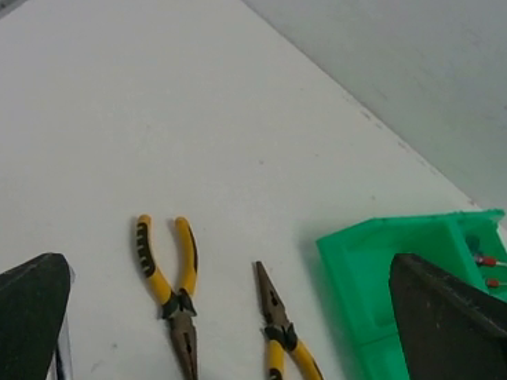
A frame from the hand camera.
Question: If this photo were printed as a transparency, would the green tray at (350, 273) appear on the right or left when viewed face-down?
Answer: left

Question: To approach the pliers at (179, 311) from its side facing toward the gripper, should you come in from the left or right, in the camera's view?
Answer: right

Question: If the pliers at (179, 311) were slid left in the camera's view with the gripper held still, would the two get closer?
Answer: no

